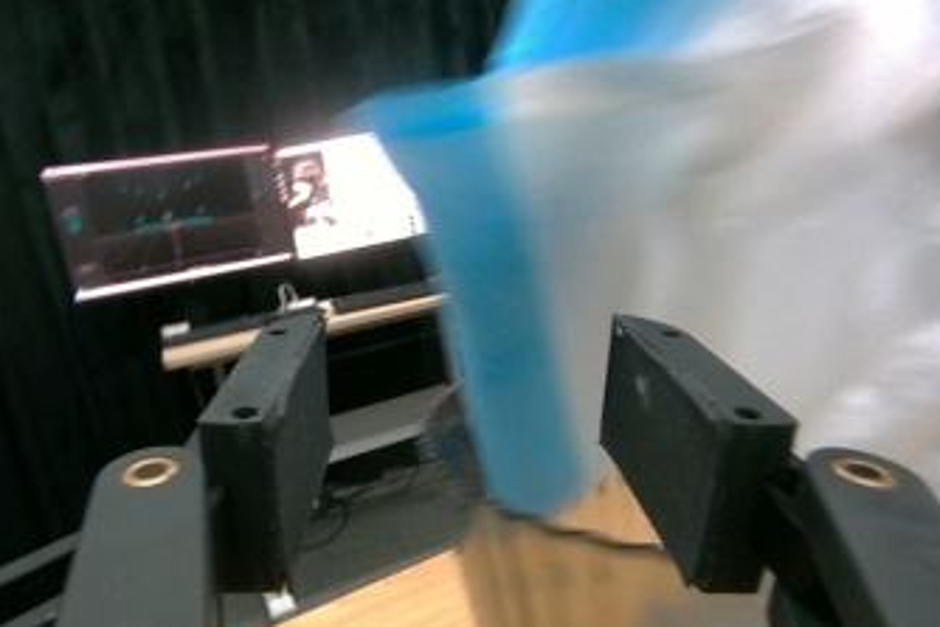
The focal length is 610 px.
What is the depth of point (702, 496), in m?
0.077
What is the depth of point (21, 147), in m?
1.735
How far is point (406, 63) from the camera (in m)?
2.126
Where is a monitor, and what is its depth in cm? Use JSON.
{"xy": [164, 220], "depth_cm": 166.7}
